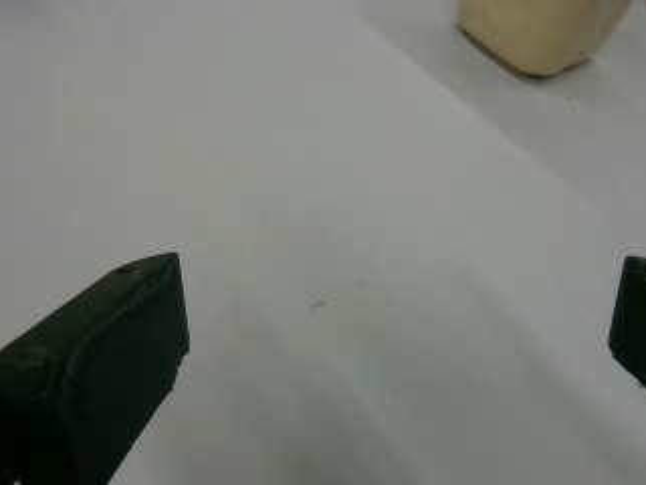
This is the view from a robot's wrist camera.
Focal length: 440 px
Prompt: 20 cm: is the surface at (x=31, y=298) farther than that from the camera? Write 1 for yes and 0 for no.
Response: 0

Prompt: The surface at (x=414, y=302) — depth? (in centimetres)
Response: Approx. 17.2 cm

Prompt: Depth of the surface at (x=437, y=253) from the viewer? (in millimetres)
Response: Approx. 186 mm

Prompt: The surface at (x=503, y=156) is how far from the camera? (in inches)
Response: Approx. 8.7 in

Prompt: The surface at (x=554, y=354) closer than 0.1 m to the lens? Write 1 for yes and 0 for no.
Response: 0

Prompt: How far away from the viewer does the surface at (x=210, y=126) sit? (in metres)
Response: Approx. 0.218 m

